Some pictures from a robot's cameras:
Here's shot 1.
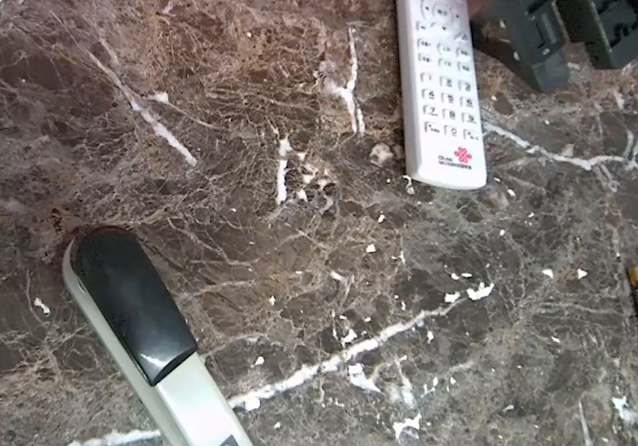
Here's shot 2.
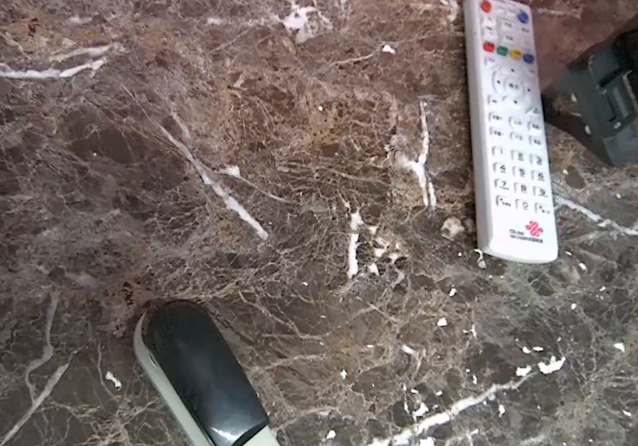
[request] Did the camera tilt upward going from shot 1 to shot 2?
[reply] yes
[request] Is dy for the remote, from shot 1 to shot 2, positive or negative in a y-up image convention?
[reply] negative
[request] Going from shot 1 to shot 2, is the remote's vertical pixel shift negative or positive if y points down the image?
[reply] positive
